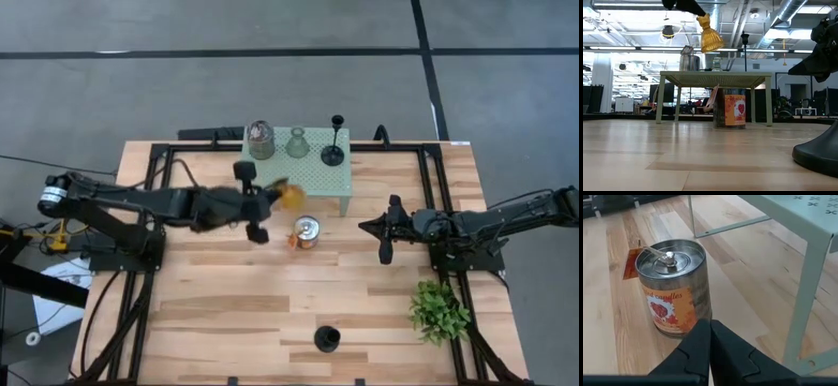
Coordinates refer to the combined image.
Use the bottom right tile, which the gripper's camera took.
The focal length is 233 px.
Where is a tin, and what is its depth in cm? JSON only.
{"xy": [672, 288], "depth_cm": 22.3}
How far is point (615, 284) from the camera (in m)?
0.369
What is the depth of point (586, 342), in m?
0.283
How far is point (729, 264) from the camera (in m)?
0.372
